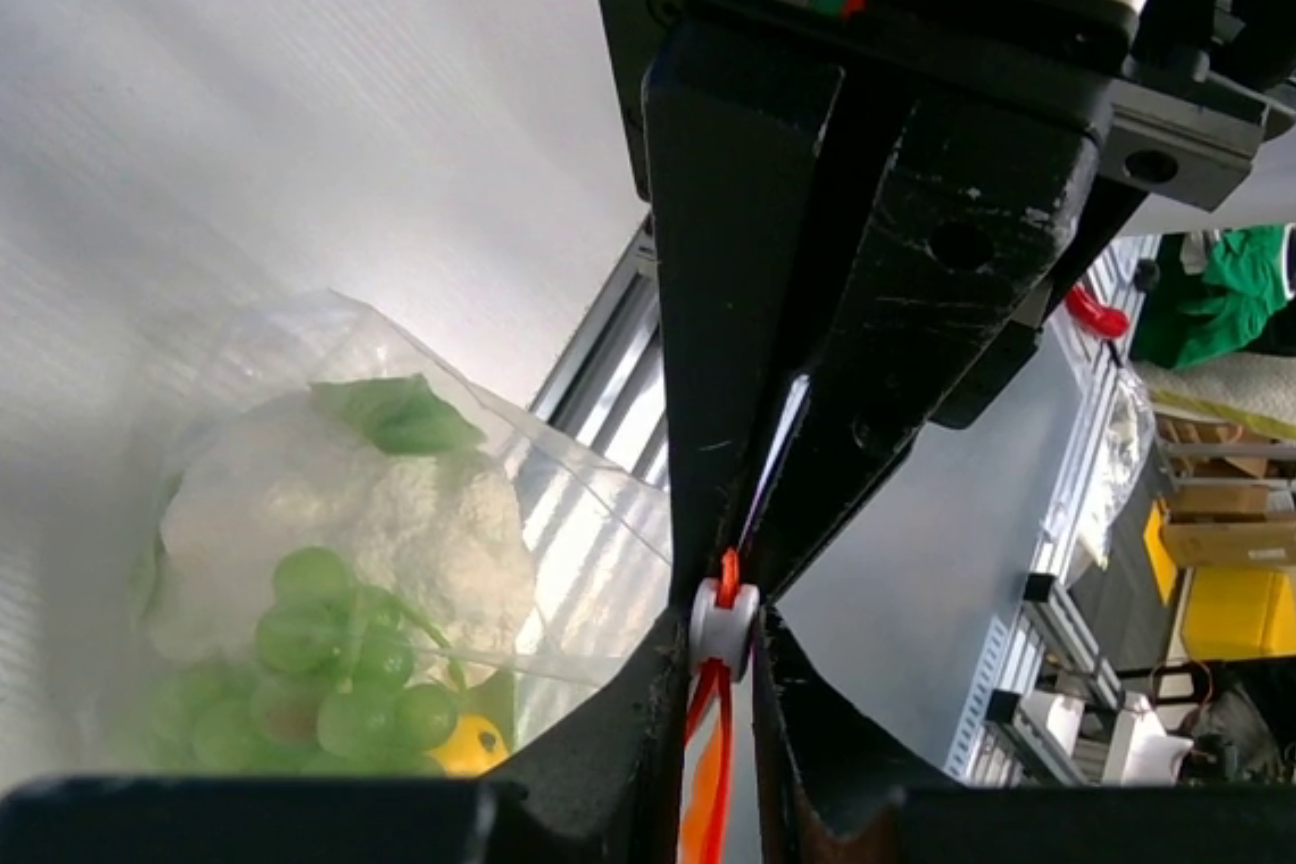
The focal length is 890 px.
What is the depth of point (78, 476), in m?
0.285
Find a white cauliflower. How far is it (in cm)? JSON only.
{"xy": [248, 494], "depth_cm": 29.2}
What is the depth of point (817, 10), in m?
0.100
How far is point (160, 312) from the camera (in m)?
0.299
